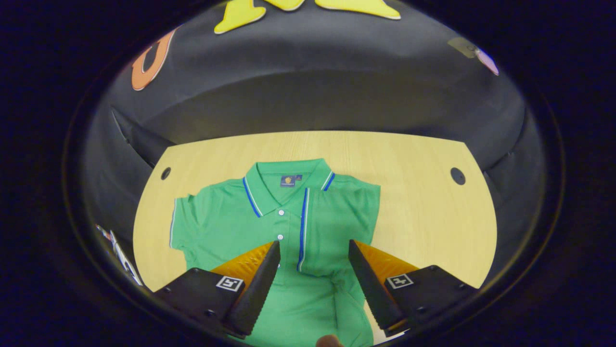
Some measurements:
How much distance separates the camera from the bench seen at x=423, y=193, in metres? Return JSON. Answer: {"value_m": 0.252}
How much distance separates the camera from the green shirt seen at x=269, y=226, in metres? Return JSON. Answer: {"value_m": 0.242}
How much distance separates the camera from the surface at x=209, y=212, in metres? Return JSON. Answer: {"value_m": 0.260}
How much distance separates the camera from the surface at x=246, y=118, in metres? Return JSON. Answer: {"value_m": 0.345}
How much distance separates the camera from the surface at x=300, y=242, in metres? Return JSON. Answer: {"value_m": 0.221}
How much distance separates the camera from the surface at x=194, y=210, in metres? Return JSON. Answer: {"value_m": 0.266}
